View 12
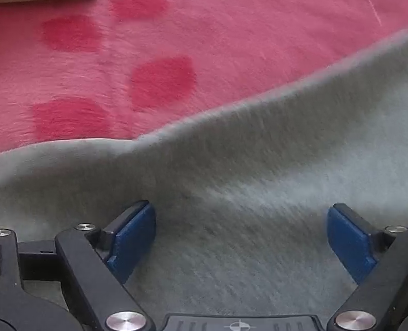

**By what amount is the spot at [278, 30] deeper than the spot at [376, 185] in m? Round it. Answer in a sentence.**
The extra depth of the spot at [278, 30] over the spot at [376, 185] is 0.12 m.

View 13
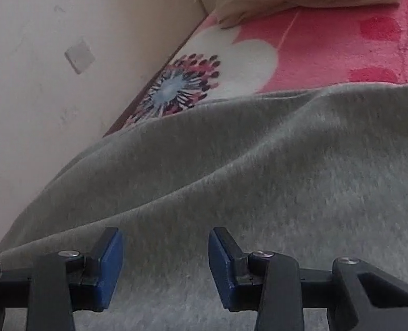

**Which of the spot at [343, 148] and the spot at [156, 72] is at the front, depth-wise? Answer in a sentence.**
Comparing how far the spot at [343, 148] and the spot at [156, 72] are from the camera, the nearer is the spot at [343, 148].

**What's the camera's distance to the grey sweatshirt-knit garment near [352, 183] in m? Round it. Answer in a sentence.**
Along the camera's viewing axis, the grey sweatshirt-knit garment near [352, 183] is 0.21 m out.

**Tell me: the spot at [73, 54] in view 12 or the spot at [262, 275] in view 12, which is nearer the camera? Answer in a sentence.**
Checking the spot at [73, 54] in view 12 against the spot at [262, 275] in view 12, the one with less depth is the spot at [262, 275] in view 12.

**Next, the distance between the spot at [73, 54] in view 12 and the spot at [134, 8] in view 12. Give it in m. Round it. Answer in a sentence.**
The actual distance between the spot at [73, 54] in view 12 and the spot at [134, 8] in view 12 is close to 0.07 m.

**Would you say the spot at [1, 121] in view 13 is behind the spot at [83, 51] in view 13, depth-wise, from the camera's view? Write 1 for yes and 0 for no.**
0

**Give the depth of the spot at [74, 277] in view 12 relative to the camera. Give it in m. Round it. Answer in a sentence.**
The camera depth at the spot at [74, 277] in view 12 is 0.08 m.

